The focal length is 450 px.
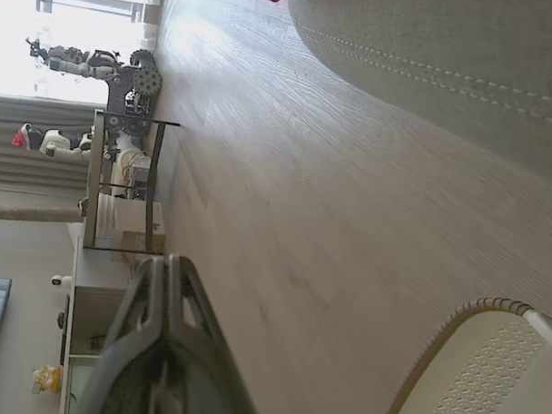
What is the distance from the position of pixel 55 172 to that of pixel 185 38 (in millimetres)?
1850

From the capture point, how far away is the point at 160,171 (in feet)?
9.605

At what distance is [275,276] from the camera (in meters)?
1.207

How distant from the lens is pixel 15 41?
3.318m

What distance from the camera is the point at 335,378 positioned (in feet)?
3.023

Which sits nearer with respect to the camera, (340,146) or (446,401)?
(446,401)

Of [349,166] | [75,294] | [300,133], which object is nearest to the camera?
[349,166]

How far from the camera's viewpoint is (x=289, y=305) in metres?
1.117

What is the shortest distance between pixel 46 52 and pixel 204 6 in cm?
151.4

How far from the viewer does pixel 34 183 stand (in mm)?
3575

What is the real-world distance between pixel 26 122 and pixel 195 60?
2.074 metres

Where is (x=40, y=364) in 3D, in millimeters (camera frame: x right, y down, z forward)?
(-1205, 830, 2156)

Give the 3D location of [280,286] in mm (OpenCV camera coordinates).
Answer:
(8, 199, 1171)

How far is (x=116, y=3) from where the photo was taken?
3401mm

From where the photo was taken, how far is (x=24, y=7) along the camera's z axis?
10.564 ft

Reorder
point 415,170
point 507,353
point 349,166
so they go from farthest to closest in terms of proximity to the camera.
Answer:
point 349,166
point 415,170
point 507,353

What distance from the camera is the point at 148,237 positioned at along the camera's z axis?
7.873ft

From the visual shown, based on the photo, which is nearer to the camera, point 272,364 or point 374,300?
point 374,300

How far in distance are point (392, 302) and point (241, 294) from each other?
27.64 inches

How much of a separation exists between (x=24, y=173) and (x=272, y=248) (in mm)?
3166

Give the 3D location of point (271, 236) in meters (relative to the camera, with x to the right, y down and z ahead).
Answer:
(-0.017, 0.080, 1.243)

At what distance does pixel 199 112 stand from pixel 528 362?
1.791 m

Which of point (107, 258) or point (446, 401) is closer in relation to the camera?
point (446, 401)
